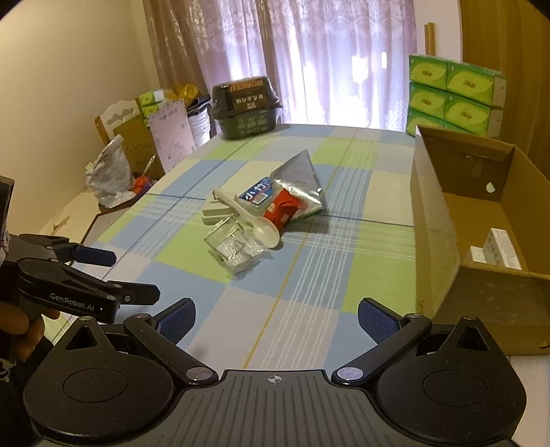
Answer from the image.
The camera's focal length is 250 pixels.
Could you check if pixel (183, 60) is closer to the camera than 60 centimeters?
no
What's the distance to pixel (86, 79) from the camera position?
116.7 centimeters
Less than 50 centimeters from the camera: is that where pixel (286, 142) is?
no
